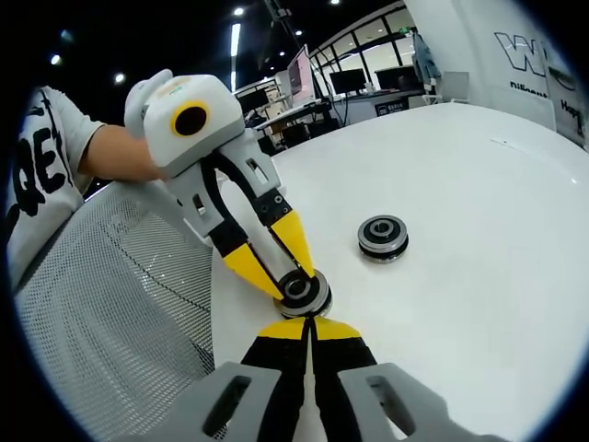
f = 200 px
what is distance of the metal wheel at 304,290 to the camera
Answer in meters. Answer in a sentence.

It's 0.129 m away.

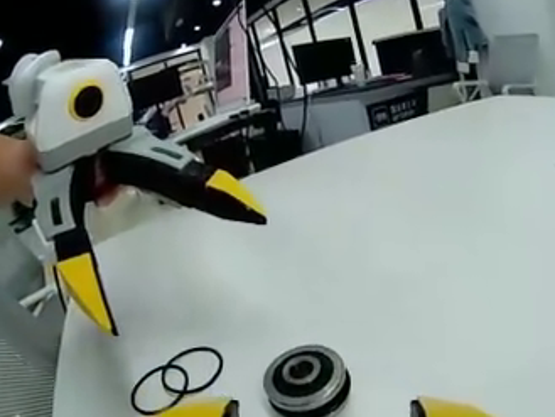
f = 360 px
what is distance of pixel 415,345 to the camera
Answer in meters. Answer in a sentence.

It's 0.177 m away.

